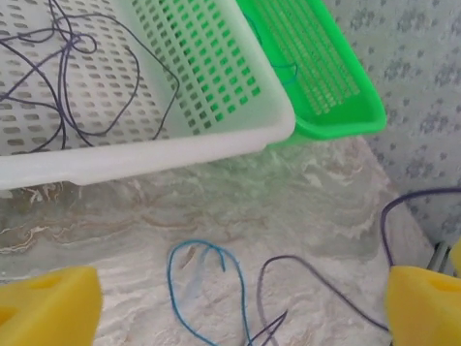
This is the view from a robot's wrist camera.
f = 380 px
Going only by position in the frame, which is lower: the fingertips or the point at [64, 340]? the point at [64, 340]
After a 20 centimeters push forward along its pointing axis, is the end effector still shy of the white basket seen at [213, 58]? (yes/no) yes
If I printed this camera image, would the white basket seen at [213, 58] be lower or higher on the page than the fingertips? higher
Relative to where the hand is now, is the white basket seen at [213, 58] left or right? left
